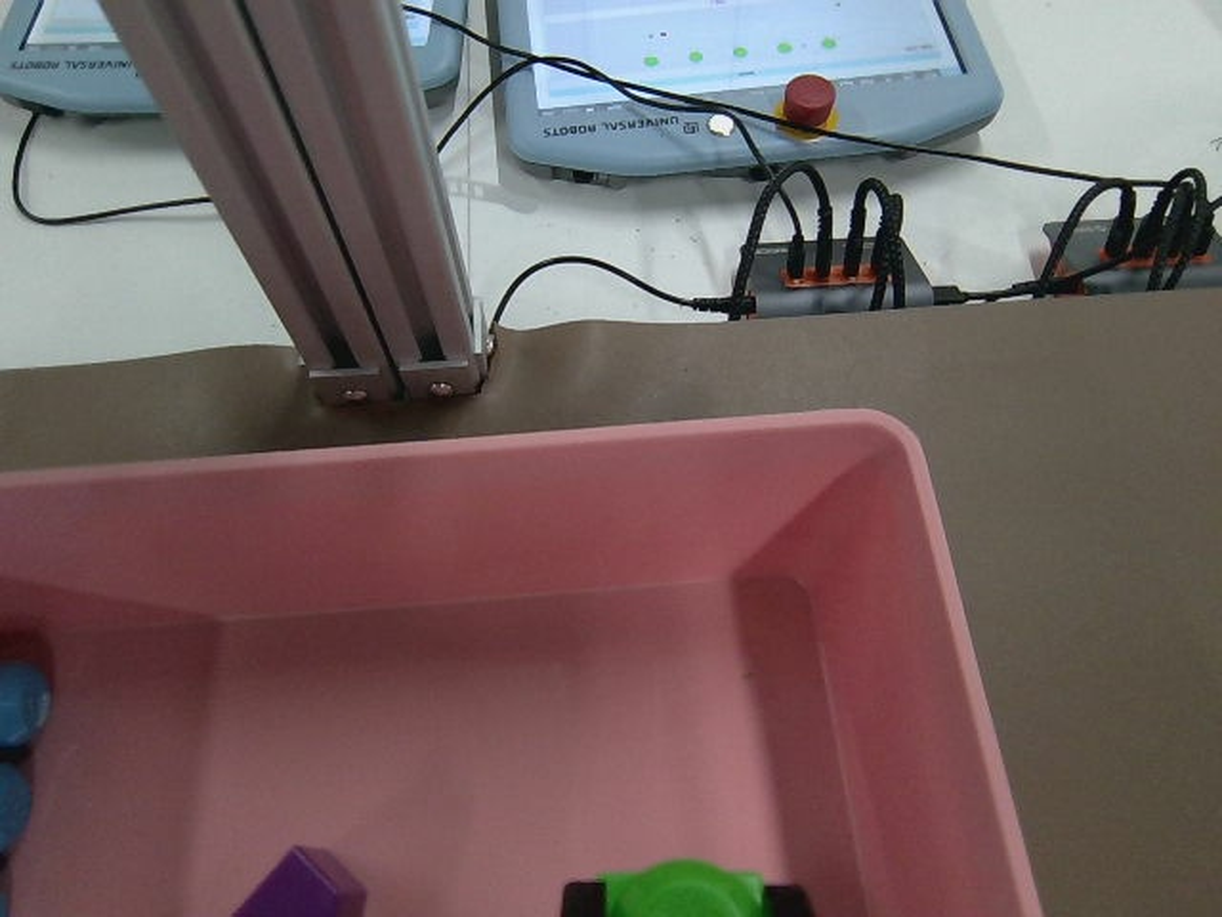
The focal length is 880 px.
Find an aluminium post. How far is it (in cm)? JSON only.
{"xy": [346, 191], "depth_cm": 25.0}
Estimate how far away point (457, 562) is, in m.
0.29
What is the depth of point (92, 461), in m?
0.34
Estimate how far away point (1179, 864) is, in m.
0.28
